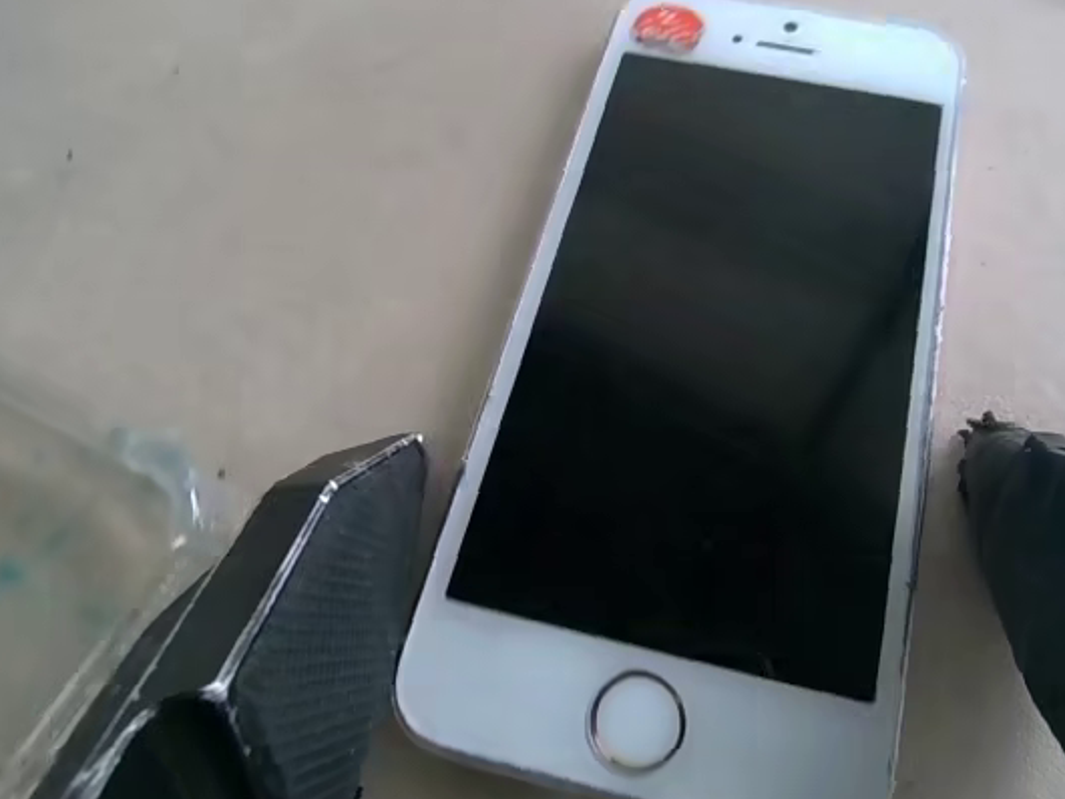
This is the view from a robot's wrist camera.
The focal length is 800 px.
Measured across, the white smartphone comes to 0.054m.
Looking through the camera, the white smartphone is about 0.098m away.
